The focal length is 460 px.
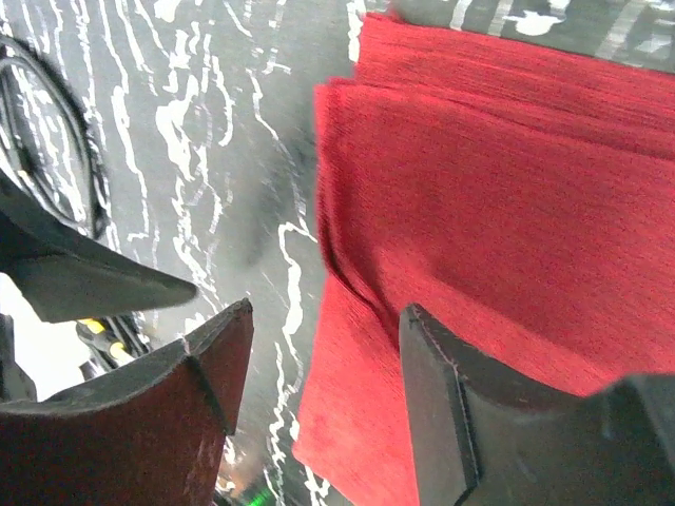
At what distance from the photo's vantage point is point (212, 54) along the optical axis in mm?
201

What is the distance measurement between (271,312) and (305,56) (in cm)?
13.7

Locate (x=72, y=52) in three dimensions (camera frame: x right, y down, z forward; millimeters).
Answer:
(-162, -123, 281)

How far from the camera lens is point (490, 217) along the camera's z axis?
144 mm

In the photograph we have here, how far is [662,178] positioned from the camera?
0.11 m

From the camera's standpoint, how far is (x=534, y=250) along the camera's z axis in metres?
0.14

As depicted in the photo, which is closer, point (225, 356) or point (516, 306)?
point (225, 356)

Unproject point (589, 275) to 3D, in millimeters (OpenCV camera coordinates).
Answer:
(74, 7, 133)

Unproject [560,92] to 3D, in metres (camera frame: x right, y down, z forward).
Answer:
(0.059, -0.042, 0.118)

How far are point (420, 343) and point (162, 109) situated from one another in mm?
199

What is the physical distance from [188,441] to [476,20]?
0.419 feet

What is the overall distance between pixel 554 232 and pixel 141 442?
0.12m

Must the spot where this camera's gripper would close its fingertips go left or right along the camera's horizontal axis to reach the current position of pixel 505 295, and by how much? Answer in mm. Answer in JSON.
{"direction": "right", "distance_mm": 61}

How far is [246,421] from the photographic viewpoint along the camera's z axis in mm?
335

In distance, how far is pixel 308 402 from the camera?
243mm

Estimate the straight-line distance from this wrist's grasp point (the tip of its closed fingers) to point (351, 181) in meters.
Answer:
0.05

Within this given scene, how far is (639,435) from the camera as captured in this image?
0.04 metres

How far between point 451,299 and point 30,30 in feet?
1.08

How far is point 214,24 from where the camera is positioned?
0.633ft

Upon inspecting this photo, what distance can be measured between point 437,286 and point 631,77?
8.7 cm

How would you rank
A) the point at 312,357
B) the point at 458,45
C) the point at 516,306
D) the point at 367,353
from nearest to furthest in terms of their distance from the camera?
1. the point at 458,45
2. the point at 516,306
3. the point at 367,353
4. the point at 312,357

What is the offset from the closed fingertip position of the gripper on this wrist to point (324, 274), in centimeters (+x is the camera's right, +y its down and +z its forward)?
(-0.1, -0.9, 5.9)

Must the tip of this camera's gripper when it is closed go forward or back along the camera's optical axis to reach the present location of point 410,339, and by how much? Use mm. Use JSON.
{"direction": "back", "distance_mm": 25}

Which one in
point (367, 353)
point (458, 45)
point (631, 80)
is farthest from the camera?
point (367, 353)

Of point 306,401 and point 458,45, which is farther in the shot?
point 306,401

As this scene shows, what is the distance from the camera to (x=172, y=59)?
22.1 centimetres
